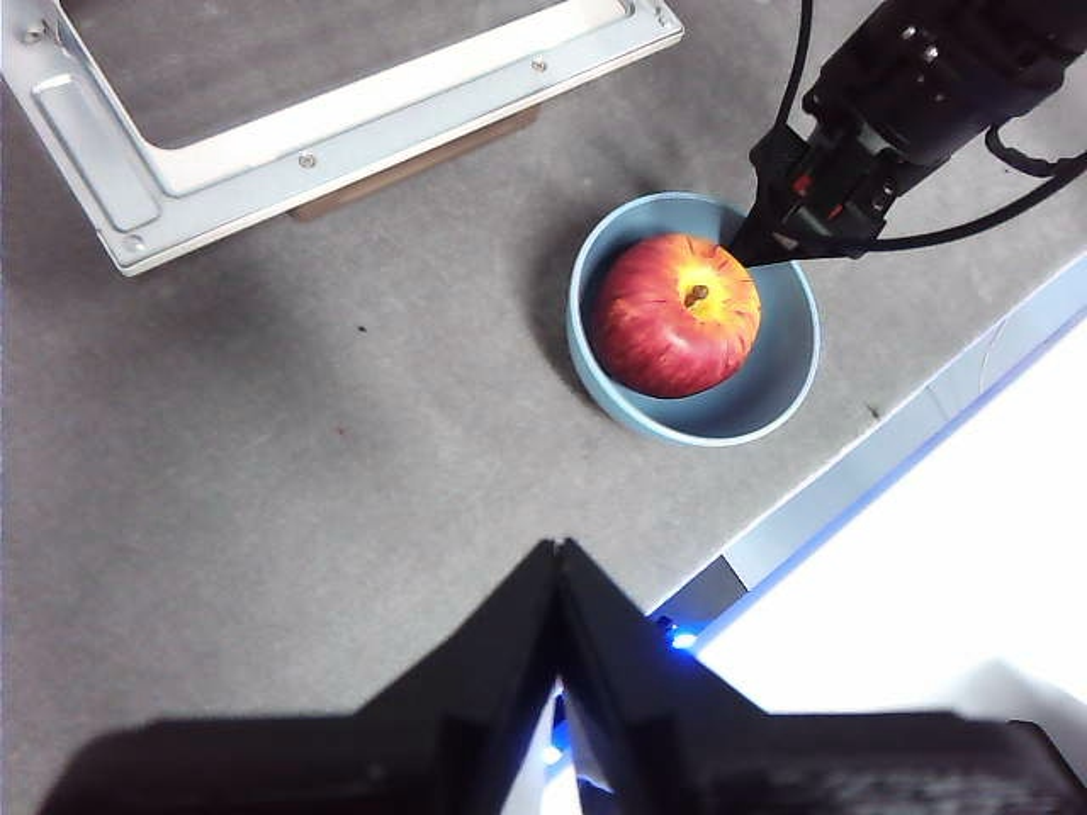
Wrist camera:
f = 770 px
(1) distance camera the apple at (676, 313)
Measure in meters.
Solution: 0.333 m
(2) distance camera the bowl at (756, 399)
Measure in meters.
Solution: 0.358 m
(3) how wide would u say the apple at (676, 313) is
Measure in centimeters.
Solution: 7.2 cm
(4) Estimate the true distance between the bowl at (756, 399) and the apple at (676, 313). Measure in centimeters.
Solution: 6.1 cm
